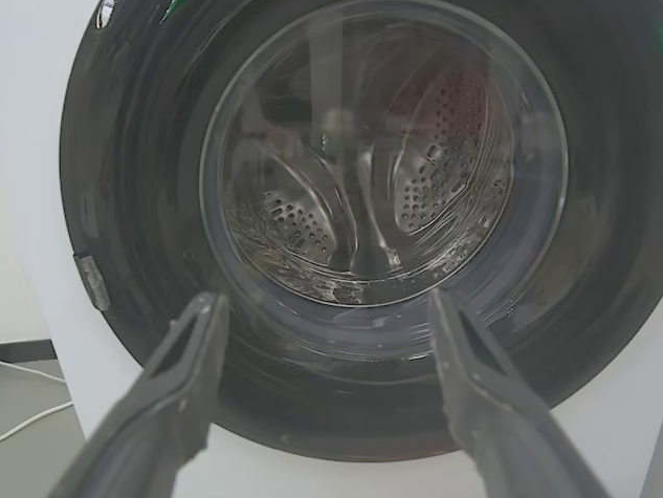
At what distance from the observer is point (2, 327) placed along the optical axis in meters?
1.109

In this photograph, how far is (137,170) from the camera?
0.390m

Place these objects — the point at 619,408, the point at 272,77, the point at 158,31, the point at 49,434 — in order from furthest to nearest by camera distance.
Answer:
the point at 49,434
the point at 619,408
the point at 272,77
the point at 158,31

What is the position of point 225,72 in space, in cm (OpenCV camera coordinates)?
(-7.8, -13.0, 38.8)

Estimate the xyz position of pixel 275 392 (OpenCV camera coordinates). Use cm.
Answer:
(-5.1, 13.2, 46.3)

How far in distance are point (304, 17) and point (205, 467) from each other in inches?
17.05

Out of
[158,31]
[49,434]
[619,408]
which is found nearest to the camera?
[158,31]

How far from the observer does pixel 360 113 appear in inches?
17.42

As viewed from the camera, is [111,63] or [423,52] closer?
[111,63]

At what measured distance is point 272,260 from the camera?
19.13 inches

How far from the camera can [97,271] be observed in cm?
40.3

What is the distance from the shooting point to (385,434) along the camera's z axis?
0.471m

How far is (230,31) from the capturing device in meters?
0.367

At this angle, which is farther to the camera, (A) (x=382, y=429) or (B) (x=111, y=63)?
(A) (x=382, y=429)

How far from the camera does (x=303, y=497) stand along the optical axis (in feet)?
1.796

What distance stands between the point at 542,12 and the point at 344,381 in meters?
0.336

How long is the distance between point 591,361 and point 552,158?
0.183 m

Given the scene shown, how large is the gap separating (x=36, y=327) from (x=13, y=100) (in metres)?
0.874

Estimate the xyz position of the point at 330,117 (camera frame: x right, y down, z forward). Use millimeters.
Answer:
(-1, -110, 442)

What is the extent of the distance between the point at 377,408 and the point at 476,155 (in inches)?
9.77

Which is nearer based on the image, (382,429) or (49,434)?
(382,429)

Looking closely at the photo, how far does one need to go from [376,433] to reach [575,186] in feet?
0.915

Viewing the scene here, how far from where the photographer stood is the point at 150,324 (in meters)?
0.425
